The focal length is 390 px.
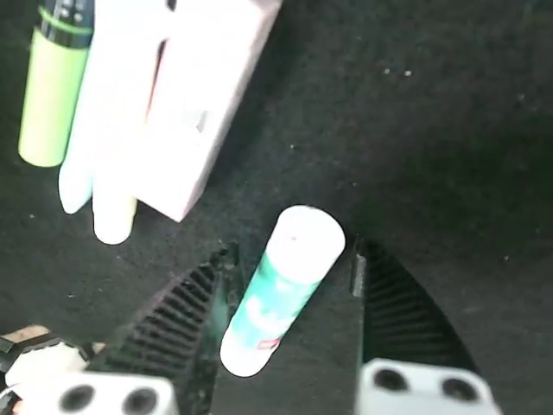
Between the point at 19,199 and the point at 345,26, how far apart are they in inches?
5.26

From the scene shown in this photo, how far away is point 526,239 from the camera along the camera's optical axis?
0.110 metres

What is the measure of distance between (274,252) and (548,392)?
4.94 inches

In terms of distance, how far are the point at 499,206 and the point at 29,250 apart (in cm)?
17.9

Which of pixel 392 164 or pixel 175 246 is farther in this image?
pixel 175 246

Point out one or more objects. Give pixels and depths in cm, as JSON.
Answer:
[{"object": "green-and-white glue stick", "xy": [281, 290], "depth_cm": 12.4}]

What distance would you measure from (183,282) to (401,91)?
76 millimetres

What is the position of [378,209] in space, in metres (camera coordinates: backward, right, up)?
(-0.115, 0.031, -0.002)

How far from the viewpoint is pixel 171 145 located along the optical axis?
0.340 feet

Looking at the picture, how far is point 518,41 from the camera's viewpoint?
3.19 inches

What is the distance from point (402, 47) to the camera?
0.087 m

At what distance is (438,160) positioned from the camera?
3.99 inches

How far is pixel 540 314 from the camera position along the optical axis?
0.127m

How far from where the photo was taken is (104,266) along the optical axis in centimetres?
16.5

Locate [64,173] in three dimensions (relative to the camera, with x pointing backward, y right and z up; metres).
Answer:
(-0.121, -0.064, 0.009)

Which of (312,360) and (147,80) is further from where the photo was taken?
(312,360)

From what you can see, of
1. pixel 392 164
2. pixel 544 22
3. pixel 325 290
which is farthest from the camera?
pixel 325 290

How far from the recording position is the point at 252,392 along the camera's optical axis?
0.670 feet
